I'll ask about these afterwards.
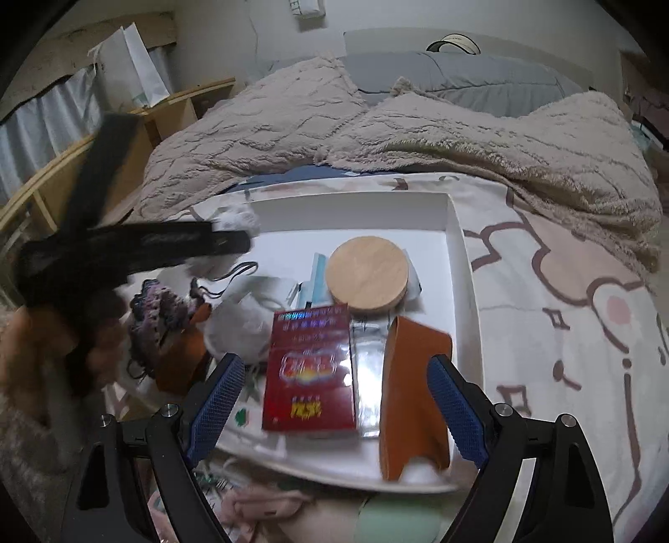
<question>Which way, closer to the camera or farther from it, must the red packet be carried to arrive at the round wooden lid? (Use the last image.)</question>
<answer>farther</answer>
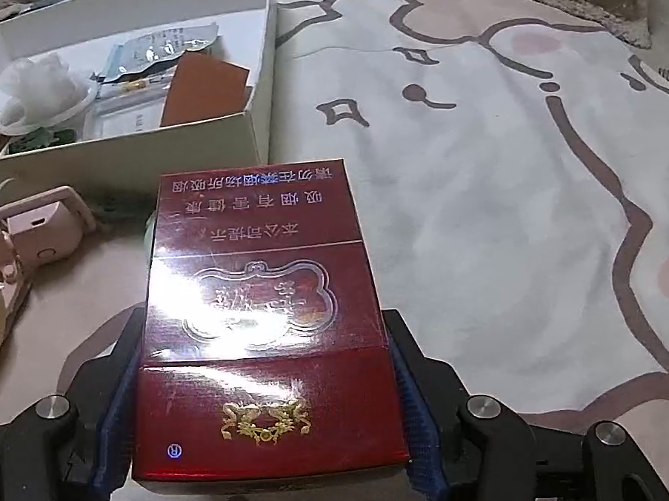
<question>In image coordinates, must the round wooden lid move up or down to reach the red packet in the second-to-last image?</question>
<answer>down</answer>
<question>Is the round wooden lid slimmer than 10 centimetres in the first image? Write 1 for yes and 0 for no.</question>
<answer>1</answer>
